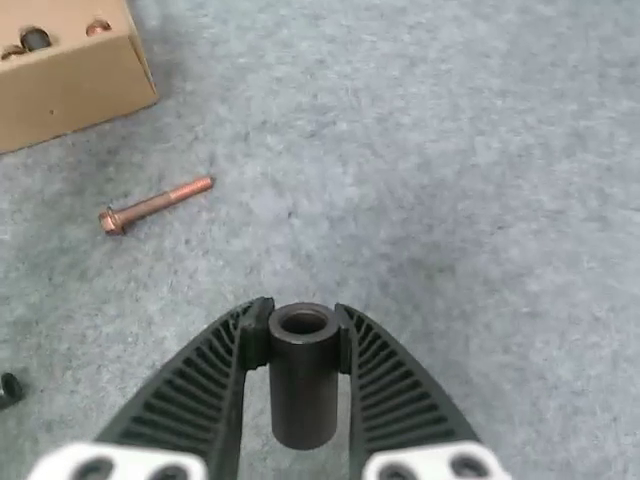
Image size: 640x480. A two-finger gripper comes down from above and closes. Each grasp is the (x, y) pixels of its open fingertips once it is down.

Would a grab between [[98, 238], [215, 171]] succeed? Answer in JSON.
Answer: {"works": true}

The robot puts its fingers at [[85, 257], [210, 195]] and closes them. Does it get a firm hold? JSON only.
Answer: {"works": false, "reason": "slips"}

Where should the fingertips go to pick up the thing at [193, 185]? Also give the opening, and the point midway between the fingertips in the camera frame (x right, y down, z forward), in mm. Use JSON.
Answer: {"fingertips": [[149, 188], [172, 222]], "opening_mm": 32, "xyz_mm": [-114, -24, 305]}

